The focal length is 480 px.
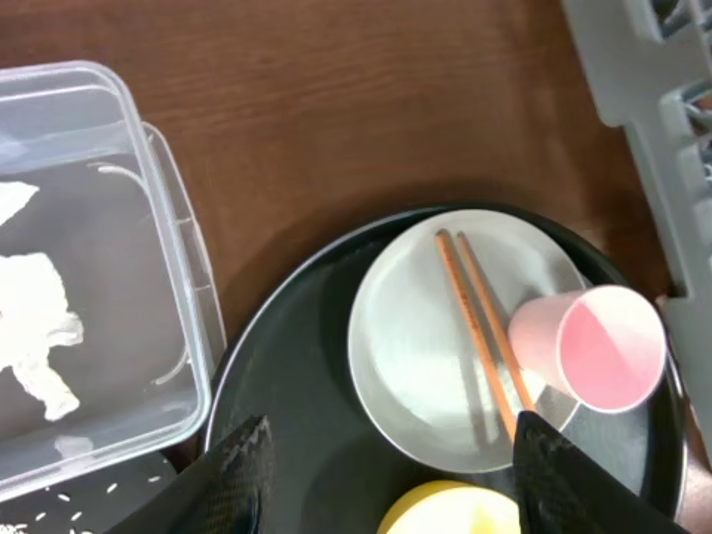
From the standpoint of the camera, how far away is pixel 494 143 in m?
0.376

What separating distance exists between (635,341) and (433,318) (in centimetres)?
13.6

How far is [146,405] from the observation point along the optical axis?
0.323 meters

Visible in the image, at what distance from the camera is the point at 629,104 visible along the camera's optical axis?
0.356m

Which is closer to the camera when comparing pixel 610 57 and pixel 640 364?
pixel 640 364

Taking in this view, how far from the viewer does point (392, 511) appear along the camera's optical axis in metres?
0.335

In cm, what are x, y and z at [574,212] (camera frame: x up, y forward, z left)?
(4.5, 38.1, -18.0)

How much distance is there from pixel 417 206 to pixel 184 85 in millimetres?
185

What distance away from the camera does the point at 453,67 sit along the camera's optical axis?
14.81 inches

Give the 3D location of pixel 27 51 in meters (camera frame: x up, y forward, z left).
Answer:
(0.143, 0.338, 0.217)

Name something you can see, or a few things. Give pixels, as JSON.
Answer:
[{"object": "clear tub", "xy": [146, 195]}]

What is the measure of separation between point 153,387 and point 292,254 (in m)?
0.127

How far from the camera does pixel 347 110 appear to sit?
363 millimetres

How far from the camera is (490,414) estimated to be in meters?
0.357

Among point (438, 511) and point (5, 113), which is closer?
point (5, 113)

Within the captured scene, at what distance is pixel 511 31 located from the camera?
384 mm

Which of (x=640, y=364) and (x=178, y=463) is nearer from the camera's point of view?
(x=640, y=364)

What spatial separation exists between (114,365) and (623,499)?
330mm
